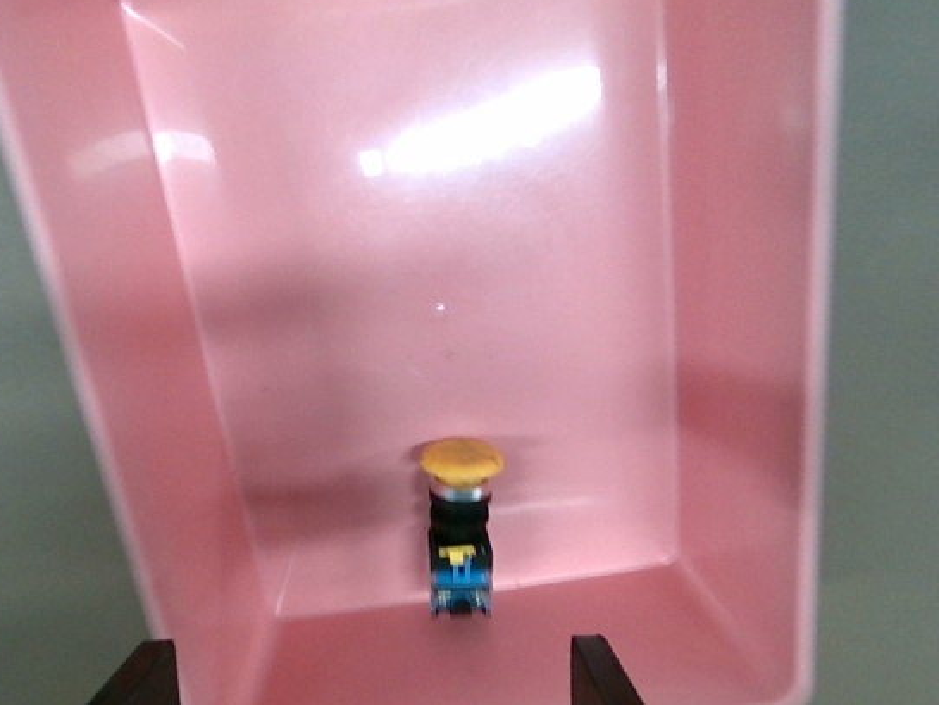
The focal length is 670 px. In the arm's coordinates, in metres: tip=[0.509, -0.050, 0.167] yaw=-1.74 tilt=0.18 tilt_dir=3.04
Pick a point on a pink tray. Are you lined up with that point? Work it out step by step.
Pink tray: pixel (348, 226)
Where the gripper would land: (388, 428)
Gap right in the picture ≈ -0.015 m
Gap up in the picture ≈ 0.096 m
Picture right, in the arm's axes = (cos(yaw), sin(yaw)) = (cos(-1.74), sin(-1.74)) = (-0.168, -0.986)
Picture up, in the arm's axes = (-sin(yaw), cos(yaw)) = (0.986, -0.168)
Move = gap right × picture right + gap up × picture up = -0.015 × (-0.168, -0.986) + 0.096 × (0.986, -0.168) = (0.097, -0.001) m
New position = tip + move = (0.509, -0.050) + (0.097, -0.001) = (0.606, -0.051) m
Distance to move = √(0.097² + (-0.001)²) = 0.097 m
Lined up (within 0.02 m)? 0.097 ≥ 0.02, so no
